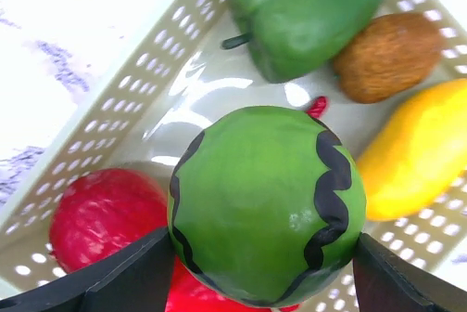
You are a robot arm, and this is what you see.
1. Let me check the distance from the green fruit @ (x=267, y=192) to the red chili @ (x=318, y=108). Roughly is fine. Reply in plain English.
Straight-line distance, the green fruit @ (x=267, y=192) to the red chili @ (x=318, y=108): 16 centimeters.
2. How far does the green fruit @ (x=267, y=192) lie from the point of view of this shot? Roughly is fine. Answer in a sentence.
The depth of the green fruit @ (x=267, y=192) is 11 centimeters.
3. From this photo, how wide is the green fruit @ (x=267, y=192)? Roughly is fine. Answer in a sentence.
The green fruit @ (x=267, y=192) is roughly 7 centimeters across.
